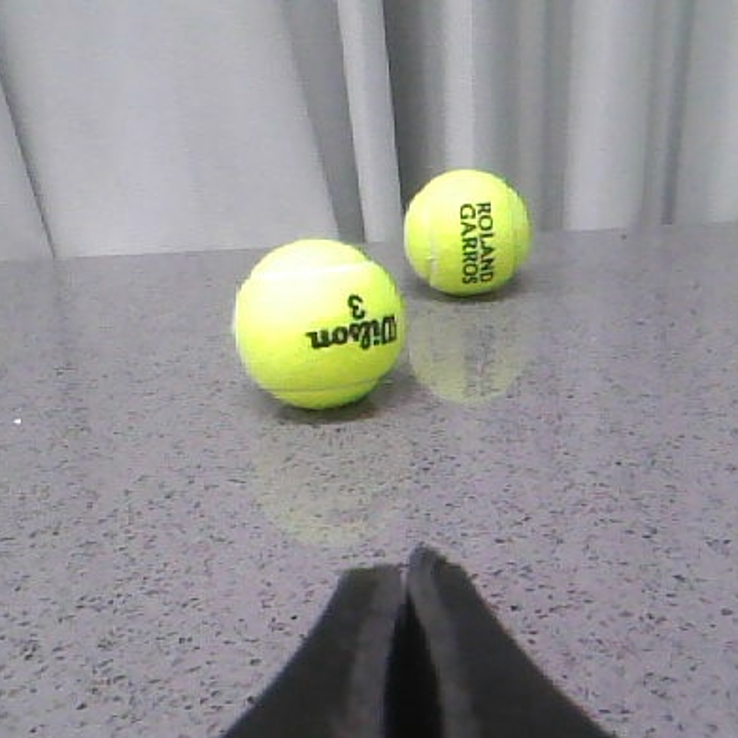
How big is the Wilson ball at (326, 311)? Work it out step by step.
Real size ~ 6.6 cm
Endpoints: (266, 392), (367, 257)
Apparent size = sqrt((367 - 266)**2 + (392 - 257)**2) = 169 px
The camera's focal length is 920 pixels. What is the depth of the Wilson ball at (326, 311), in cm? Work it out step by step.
Distance from the camera = focal length * real size / apparent size = 920 * 6.6 / 169 = 35.9 cm
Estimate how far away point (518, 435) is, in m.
0.354
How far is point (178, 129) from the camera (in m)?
0.611
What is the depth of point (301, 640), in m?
0.244
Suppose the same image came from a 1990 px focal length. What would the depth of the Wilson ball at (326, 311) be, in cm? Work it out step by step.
Distance from the camera = focal length * real size / apparent size = 1990 * 6.6 / 169 = 77.7 cm
